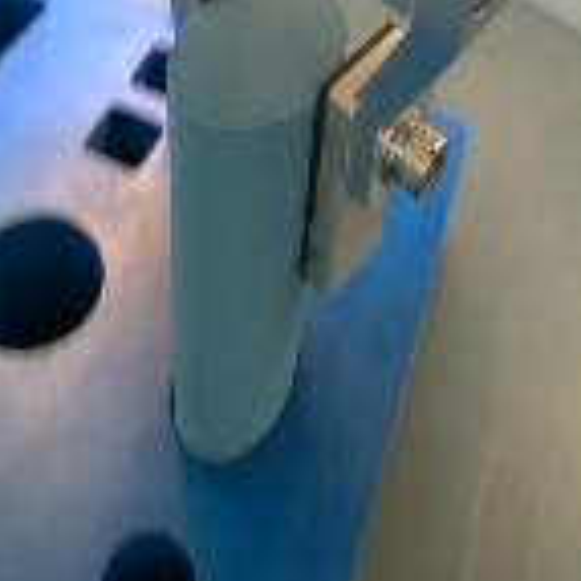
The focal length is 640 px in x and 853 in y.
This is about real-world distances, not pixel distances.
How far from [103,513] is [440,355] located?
14.6 centimetres

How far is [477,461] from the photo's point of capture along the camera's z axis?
22.9cm

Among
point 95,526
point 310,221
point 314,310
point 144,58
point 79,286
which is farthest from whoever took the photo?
point 144,58

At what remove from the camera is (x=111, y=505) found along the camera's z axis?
0.153 meters

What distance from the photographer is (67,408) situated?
16.5 cm

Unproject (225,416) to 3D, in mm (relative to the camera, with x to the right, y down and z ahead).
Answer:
(-16, 23, 152)

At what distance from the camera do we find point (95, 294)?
8.31 inches

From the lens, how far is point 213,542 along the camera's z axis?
0.151m

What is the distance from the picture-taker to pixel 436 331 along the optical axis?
25.7cm

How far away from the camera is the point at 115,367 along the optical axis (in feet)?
0.567

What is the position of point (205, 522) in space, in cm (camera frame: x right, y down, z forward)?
(-2.1, 4.3, 15.3)

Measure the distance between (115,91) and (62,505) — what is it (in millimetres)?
125

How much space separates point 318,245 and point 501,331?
155 millimetres

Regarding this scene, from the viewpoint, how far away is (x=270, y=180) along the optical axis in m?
0.115

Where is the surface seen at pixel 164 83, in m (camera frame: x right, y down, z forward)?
(-0.051, -0.063, 0.257)

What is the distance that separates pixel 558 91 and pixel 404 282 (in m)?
0.199

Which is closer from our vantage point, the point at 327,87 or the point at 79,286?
the point at 327,87

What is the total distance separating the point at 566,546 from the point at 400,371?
0.084 m

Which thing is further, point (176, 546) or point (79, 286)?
point (79, 286)

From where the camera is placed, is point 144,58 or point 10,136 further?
point 144,58

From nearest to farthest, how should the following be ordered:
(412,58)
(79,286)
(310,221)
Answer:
(412,58) → (310,221) → (79,286)

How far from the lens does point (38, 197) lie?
0.663ft

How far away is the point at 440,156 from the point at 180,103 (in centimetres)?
4.6
